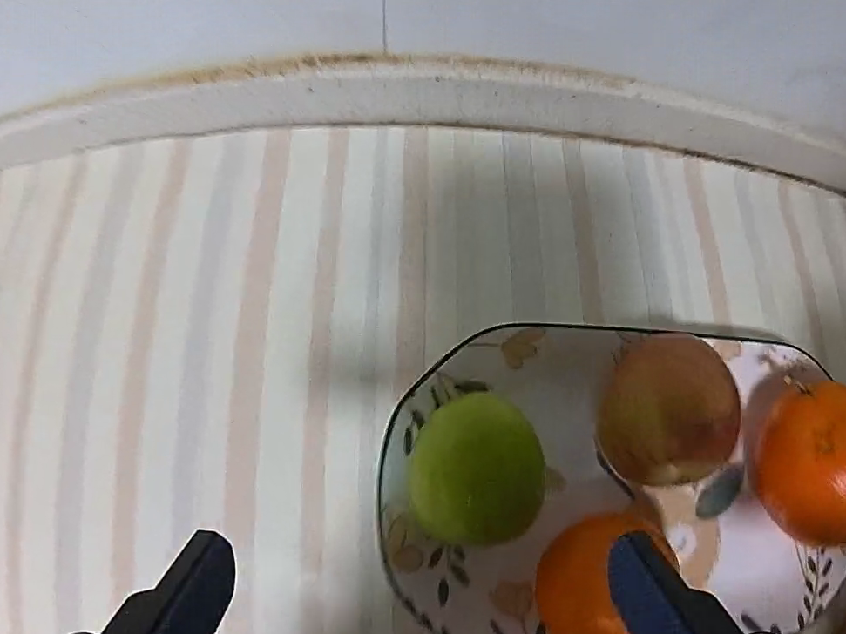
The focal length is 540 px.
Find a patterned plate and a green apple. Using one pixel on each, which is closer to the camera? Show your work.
Patterned plate: at (475, 596), depth ~ 22.6 cm
Green apple: at (475, 462), depth ~ 19.6 cm
Compare the depths: 19.6 < 22.6
Answer: green apple
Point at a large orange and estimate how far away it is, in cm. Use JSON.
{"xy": [823, 458], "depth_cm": 18.8}
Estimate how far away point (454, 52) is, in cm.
25.3
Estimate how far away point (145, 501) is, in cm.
24.1
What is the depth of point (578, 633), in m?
0.189
